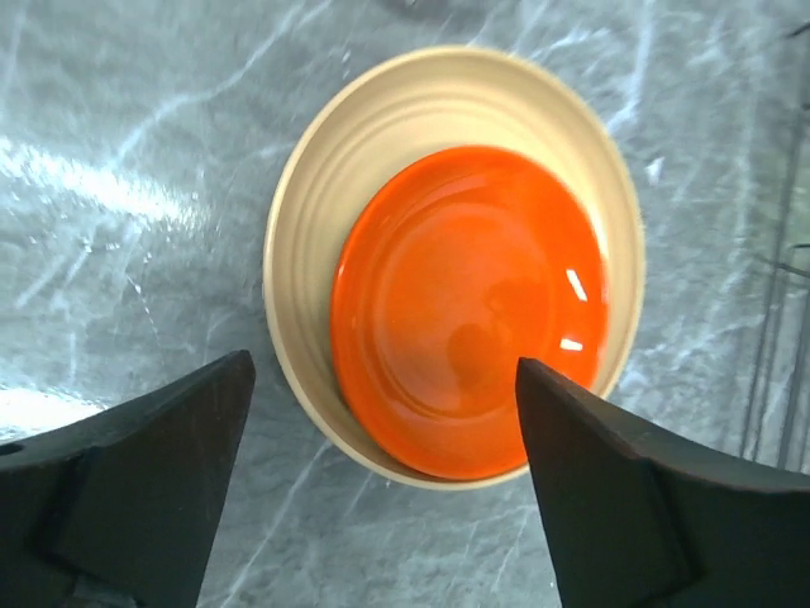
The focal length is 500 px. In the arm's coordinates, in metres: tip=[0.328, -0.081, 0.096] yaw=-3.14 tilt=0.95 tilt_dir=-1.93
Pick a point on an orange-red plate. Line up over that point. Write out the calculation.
Orange-red plate: at (461, 310)
Spot straight below the gripper: (333, 349)
Gap right in the image: about 0.066 m
Gap up in the image: about 0.015 m
Image right, in the arm's axes = (cos(yaw), sin(yaw)) = (cos(-3.14), sin(-3.14)) = (-1.000, -0.002)
Image up, in the arm's axes = (-sin(yaw), cos(yaw)) = (0.002, -1.000)
Move = gap right * image right + gap up * image up = 0.066 * (-1.000, -0.002) + 0.015 * (0.002, -1.000) = (-0.066, -0.015) m
New position = tip + move = (0.328, -0.081) + (-0.066, -0.015) = (0.262, -0.096) m
Distance to move = sqrt((-0.066)^2 + (-0.015)^2) = 0.068 m
Lined up to begin with (within 0.02 m)? 0.068 >= 0.02, so no
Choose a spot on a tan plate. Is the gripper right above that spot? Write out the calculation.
Tan plate: at (381, 139)
Spot straight below the gripper: (333, 349)
Gap right in the image: about 0.026 m
Gap up in the image: about 0.090 m
Image right, in the arm's axes = (cos(yaw), sin(yaw)) = (cos(-3.14), sin(-3.14)) = (-1.000, -0.002)
Image up, in the arm's axes = (-sin(yaw), cos(yaw)) = (0.002, -1.000)
Move = gap right * image right + gap up * image up = 0.026 * (-1.000, -0.002) + 0.090 * (0.002, -1.000) = (-0.026, -0.090) m
New position = tip + move = (0.328, -0.081) + (-0.026, -0.090) = (0.302, -0.171) m
Distance to move = sqrt((-0.026)^2 + (-0.090)^2) = 0.094 m
Lined up (within 0.02 m)? 0.094 >= 0.02, so no
